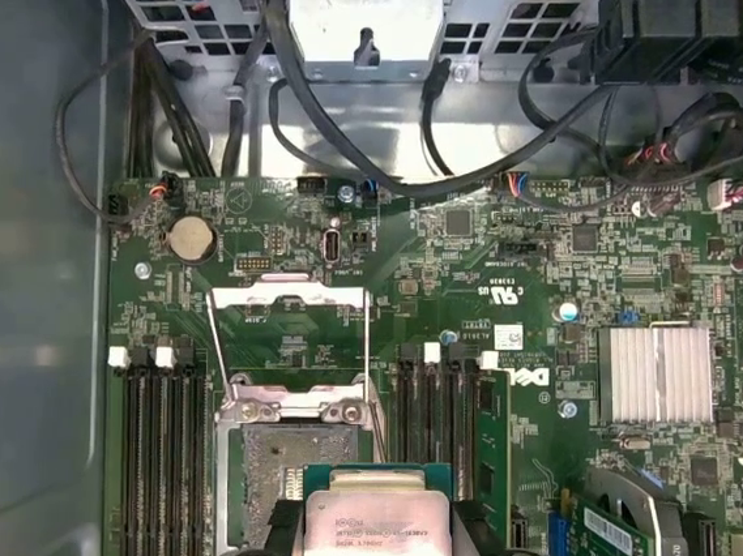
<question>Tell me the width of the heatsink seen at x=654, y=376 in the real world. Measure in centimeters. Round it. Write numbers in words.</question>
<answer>five centimetres</answer>
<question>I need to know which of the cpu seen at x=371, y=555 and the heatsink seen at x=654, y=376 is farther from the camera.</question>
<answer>the heatsink</answer>
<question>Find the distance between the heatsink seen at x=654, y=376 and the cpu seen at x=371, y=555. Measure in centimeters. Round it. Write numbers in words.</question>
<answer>sixteen centimetres</answer>
